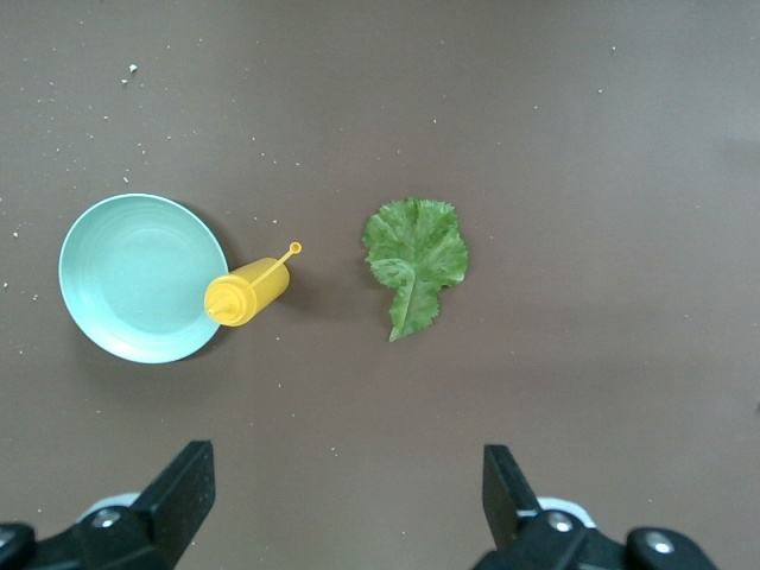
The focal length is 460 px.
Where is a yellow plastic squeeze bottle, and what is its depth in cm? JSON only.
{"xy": [239, 293], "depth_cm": 39.7}
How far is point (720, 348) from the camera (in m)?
0.560
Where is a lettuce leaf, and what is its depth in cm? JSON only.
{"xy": [416, 246], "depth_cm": 53.0}
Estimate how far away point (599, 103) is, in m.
0.511
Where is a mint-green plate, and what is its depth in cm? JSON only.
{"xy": [140, 260], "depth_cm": 54.2}
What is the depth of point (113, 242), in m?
0.537
